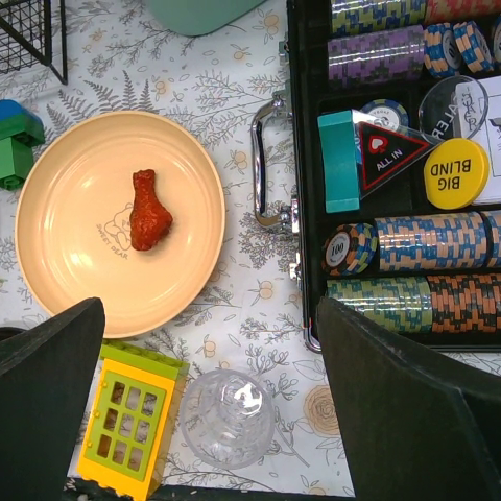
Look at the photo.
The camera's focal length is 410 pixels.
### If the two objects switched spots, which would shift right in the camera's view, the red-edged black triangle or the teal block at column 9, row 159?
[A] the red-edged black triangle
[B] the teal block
B

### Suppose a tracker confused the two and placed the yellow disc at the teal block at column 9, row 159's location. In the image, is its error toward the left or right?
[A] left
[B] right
A

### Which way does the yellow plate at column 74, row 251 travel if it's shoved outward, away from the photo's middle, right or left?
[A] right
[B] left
B

